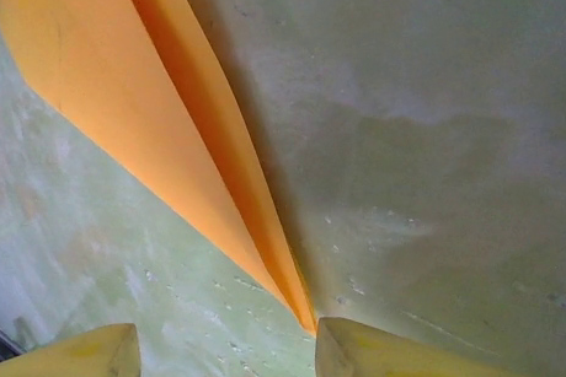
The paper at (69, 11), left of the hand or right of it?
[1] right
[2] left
2
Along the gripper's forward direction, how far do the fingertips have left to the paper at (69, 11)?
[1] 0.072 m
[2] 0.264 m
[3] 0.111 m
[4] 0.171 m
1
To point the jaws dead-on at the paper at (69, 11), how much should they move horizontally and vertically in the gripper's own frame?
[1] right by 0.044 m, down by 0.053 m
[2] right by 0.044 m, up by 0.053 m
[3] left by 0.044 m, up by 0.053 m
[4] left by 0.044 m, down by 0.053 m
3
